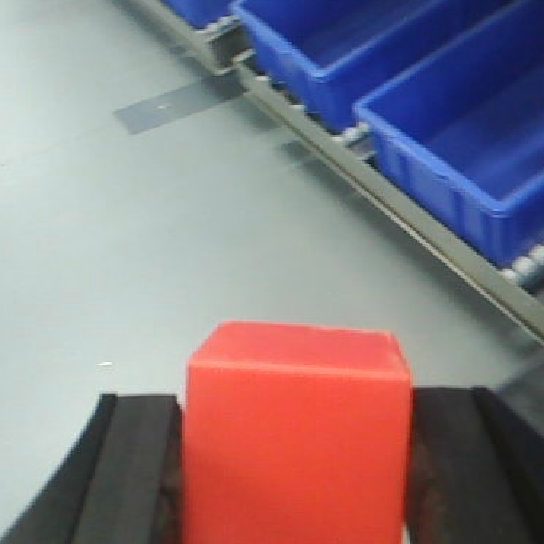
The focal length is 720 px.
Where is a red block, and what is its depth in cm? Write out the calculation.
Pixel: (297, 428)
Edge pixels: (184, 447), (406, 463)
Span in the image = √((406 - 184)² + (463 - 447)²) = 223 px
Actual span ≈ 3.5 cm
Distance from the camera = focal length × actual span / span in the image = 720 × 3.5 / 223 = 11.3 cm
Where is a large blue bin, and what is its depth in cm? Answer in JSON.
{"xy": [517, 122], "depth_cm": 131.5}
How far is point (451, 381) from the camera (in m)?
1.216
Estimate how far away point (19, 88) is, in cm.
193.2
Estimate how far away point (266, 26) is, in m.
1.422
